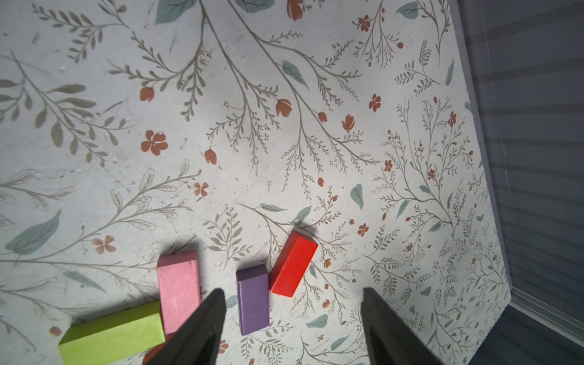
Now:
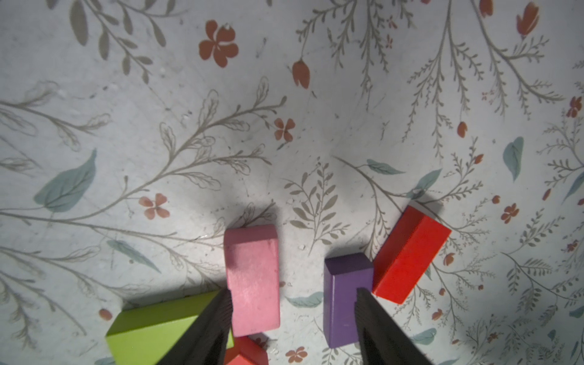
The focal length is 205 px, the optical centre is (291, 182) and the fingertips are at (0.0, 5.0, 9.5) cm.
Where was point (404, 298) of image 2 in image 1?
[293, 292]
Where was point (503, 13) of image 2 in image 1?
[333, 120]
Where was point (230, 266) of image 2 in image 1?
[161, 281]
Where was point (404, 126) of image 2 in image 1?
[283, 182]
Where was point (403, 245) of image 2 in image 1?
[287, 256]
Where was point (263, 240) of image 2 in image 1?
[186, 262]
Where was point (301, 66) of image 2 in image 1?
[210, 152]
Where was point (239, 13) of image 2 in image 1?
[168, 125]
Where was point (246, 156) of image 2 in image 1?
[174, 206]
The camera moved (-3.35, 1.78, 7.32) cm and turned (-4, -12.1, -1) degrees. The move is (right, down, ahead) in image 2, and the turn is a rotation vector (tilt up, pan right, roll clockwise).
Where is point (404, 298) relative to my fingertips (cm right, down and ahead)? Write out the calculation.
In image 1: (293, 292)
Lens distortion: small
With the camera's turn undone = (293, 292) rotated by (4, 12.1, 1) degrees = (334, 277)
Disparity in x = 334 − 404 = -70 px
Pixels from centre = 334 − 291 = 43 px
Depth = (focal length × move right − pixels from centre × move ahead) ÷ disparity = (205 × (-3.35) − 43 × 7.32) ÷ (-70) = (-686.75 − 314.76) ÷ (-70) = -1001.51 ÷ (-70) = 14.3 cm
Right of the camera ≈ 8.0 cm
Down from the camera ≈ 7.6 cm
Offset = (right, down, depth) − fingertips = (8.0, 7.6, 14.3) − (0.0, 5.0, 9.5) = (8.0, 2.6, 4.8) cm
Between the fingers? no
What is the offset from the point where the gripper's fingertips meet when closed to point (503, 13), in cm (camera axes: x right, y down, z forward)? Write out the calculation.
In image 1: (333, 120)
Lens distortion: small
With the camera's turn undone = (333, 120) rotated by (4, 12.1, 1) degrees = (384, 100)
Disparity in x = 384 − 503 = -119 px
Pixels from centre = 384 − 291 = 93 px
Depth = (focal length × move right − pixels from centre × move ahead) ÷ disparity = (205 × (-3.35) − 93 × 7.32) ÷ (-119) = (-686.75 − 680.76) ÷ (-119) = -1367.51 ÷ (-119) = 11.5 cm
Right of the camera ≈ 11.9 cm
Down from the camera ≈ -8.9 cm
Offset = (right, down, depth) − fingertips = (11.9, -8.9, 11.5) − (0.0, 5.0, 9.5) = (11.9, -13.9, 2.0) cm
Between the fingers? no
